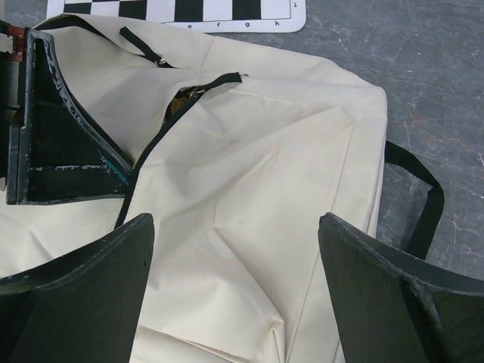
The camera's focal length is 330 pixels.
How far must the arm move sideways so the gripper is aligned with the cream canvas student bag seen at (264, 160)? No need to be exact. right 2 centimeters
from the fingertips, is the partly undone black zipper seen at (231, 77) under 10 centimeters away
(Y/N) N
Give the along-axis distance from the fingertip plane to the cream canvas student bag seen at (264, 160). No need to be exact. 10 centimeters
